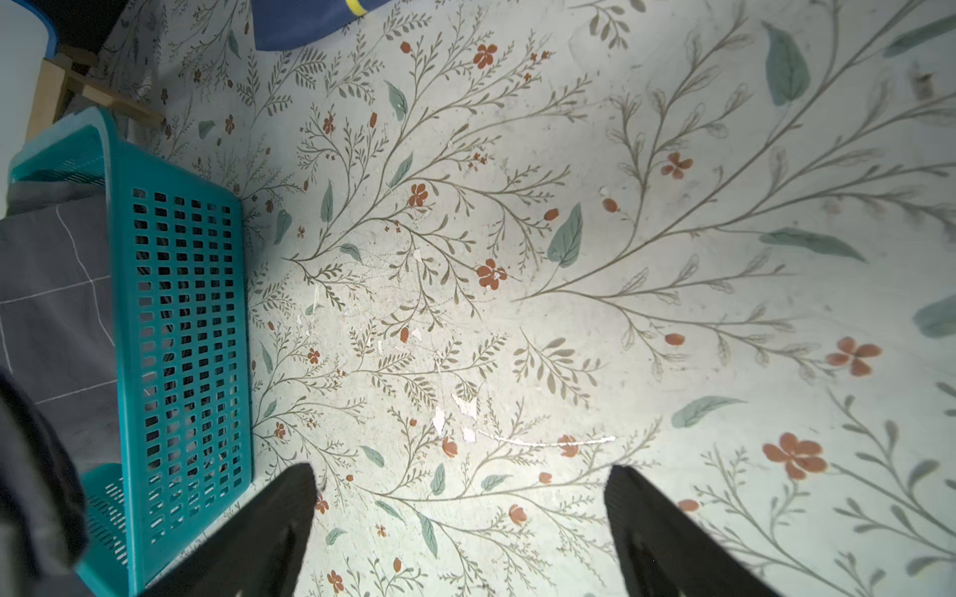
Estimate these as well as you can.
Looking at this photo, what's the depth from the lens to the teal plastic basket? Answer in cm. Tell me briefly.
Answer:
Depth: 26 cm.
